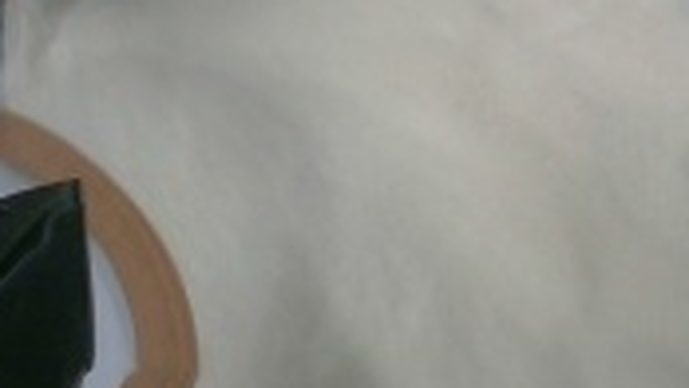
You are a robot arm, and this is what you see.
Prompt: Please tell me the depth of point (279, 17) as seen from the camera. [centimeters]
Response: Approximately 22.9 centimeters

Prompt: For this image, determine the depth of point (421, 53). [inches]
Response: Approximately 8.3 inches

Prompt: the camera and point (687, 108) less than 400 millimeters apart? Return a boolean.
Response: True

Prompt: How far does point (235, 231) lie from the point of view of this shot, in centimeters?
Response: Approximately 18.9 centimeters

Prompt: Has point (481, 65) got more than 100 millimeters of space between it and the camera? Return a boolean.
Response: True

